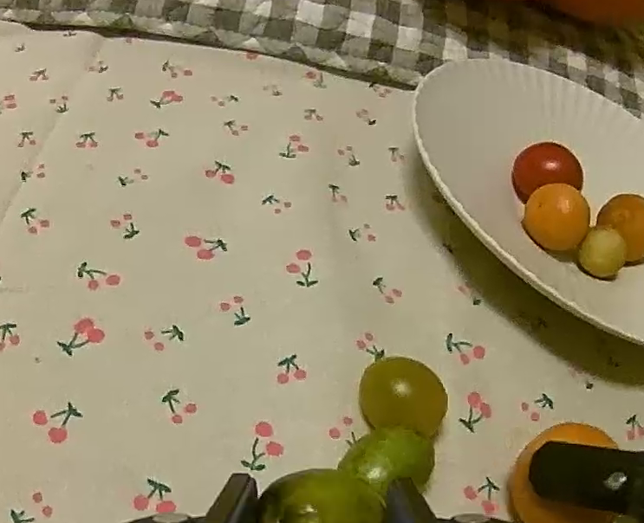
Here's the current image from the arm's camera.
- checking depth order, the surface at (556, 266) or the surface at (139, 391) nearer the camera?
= surface at (139, 391)
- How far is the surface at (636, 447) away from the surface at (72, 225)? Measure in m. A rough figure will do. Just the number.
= 0.26
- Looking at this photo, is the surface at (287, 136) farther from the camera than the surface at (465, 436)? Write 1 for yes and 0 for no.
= 1
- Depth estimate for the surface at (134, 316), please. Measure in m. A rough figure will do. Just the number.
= 0.23
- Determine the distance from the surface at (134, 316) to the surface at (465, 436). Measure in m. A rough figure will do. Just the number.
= 0.13
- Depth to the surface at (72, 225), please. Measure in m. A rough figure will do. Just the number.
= 0.26
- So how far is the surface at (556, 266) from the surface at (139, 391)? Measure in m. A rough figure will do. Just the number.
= 0.20
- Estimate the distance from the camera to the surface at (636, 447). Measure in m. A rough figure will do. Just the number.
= 0.25
